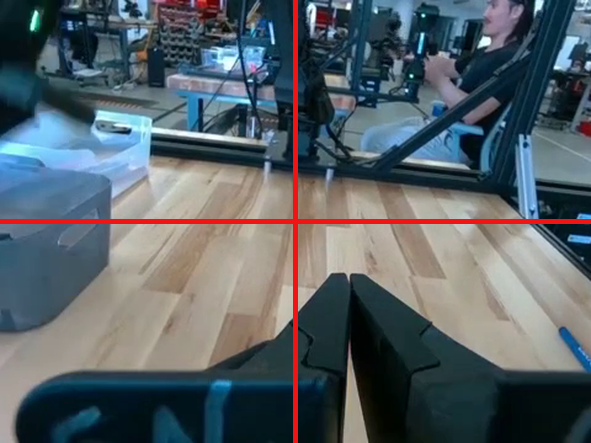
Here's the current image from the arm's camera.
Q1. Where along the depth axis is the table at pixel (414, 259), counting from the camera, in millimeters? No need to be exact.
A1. 462 mm

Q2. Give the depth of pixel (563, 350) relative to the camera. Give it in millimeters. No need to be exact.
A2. 335 mm

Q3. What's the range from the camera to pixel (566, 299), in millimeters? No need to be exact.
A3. 410 mm

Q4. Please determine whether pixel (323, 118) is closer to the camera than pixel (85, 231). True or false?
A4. False

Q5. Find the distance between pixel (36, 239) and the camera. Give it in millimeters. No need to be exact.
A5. 286 mm

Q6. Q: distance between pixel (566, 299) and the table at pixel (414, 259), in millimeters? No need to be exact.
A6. 166 mm

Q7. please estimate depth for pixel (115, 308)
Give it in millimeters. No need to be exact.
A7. 339 mm

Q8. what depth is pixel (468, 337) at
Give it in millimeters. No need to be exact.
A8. 341 mm

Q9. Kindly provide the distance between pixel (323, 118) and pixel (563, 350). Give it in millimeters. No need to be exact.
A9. 483 mm

